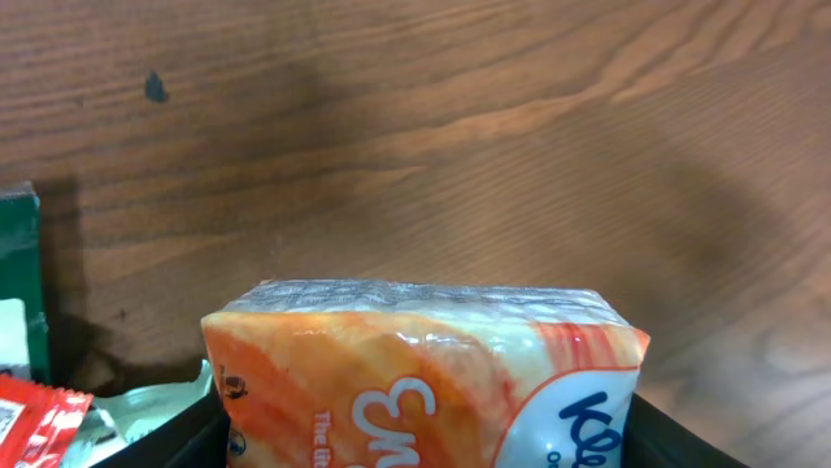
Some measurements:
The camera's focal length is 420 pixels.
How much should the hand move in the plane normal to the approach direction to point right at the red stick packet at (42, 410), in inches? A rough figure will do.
It's 5 inches left and 2 inches down in the gripper's frame.

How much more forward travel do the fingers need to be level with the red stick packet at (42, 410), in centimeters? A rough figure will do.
The red stick packet at (42, 410): 3 centimeters.

